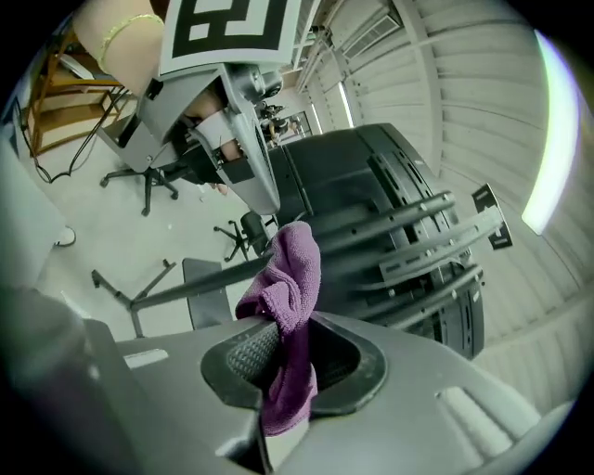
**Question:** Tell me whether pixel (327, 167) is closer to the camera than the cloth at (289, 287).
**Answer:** no

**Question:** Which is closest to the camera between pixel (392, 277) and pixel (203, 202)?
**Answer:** pixel (392, 277)

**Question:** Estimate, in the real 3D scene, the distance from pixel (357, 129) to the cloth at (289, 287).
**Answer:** 715 mm

